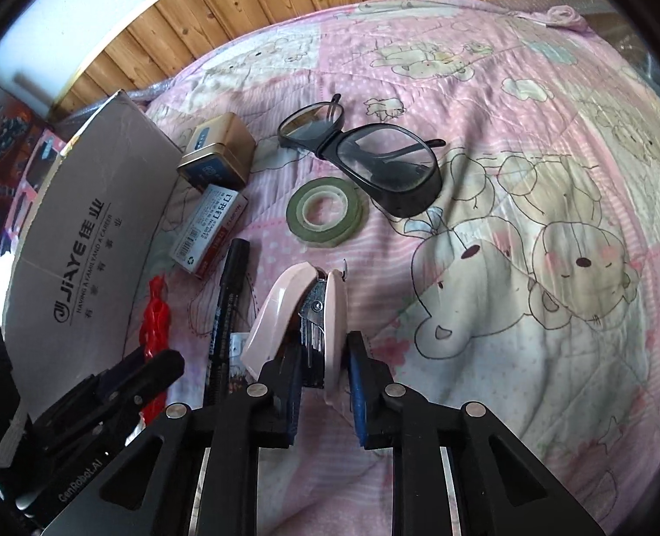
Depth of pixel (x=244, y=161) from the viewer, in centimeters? 19.9 centimeters.
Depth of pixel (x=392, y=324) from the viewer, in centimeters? 13.5 centimeters.
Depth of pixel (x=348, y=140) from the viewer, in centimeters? 16.2 centimeters.
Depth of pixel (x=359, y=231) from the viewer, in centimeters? 15.9 centimeters.
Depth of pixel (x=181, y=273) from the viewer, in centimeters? 19.2 centimeters.
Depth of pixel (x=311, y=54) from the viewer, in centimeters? 27.5 centimeters.
